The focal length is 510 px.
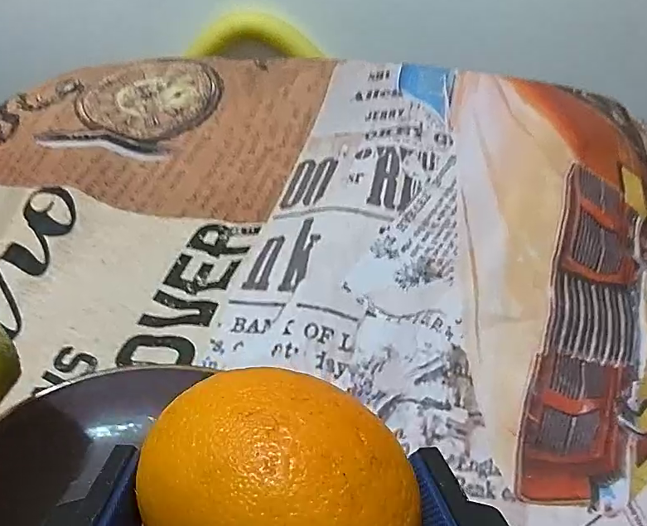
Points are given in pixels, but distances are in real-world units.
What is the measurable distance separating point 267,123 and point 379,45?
825mm

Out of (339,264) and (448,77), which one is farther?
(448,77)

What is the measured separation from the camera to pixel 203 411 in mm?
95

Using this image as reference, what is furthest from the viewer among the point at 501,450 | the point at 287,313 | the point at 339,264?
the point at 339,264

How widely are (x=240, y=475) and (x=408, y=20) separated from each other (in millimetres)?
1162

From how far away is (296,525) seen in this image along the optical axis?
77 millimetres

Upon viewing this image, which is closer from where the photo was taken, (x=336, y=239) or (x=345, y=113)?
(x=336, y=239)

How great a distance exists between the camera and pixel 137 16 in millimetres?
1087

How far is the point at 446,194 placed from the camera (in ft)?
1.020

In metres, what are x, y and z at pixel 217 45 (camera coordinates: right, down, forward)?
(-0.231, -0.510, 1.094)

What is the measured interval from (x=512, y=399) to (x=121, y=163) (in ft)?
1.029

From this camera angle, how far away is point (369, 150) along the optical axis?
0.351 metres

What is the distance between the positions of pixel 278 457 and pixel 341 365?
154mm

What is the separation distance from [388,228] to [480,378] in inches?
4.33

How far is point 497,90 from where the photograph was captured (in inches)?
15.56

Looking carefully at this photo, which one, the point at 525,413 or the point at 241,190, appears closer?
the point at 525,413

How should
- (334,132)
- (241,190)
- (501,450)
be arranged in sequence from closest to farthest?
(501,450), (241,190), (334,132)

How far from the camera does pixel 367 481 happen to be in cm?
8.4

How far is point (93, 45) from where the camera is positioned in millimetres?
1131

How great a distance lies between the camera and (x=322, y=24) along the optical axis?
1.088 m

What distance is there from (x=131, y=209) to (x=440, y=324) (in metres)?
0.219

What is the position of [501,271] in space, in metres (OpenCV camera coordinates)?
(0.094, 0.002, 0.260)

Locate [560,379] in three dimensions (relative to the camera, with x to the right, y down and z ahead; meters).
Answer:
(0.111, 0.050, 0.216)
